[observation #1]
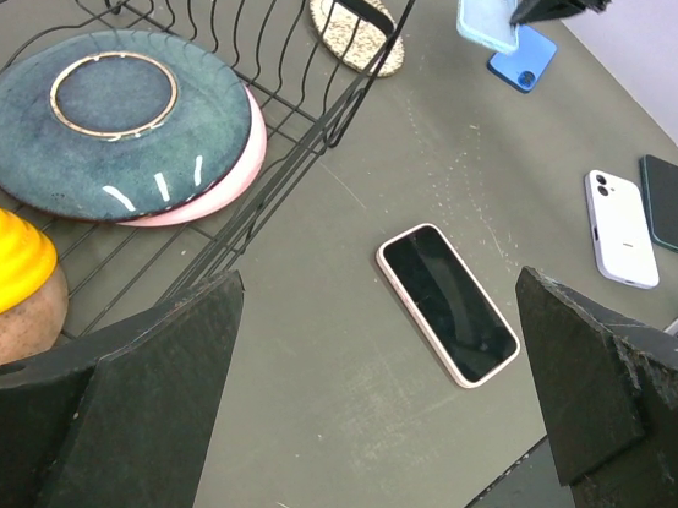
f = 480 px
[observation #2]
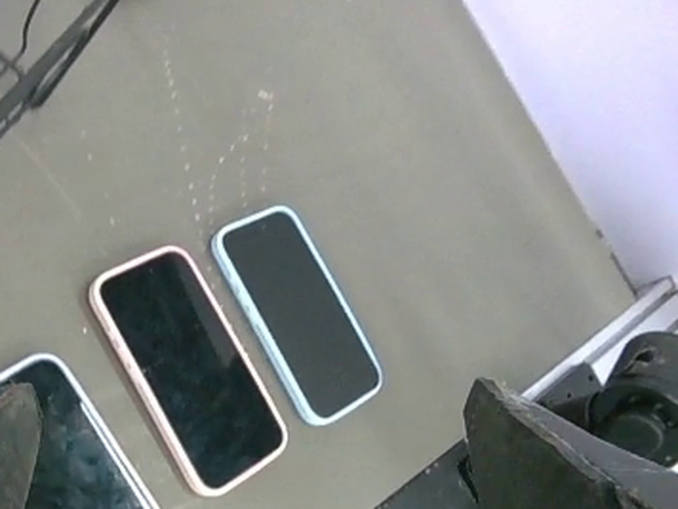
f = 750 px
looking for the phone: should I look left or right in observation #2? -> left
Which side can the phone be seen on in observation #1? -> right
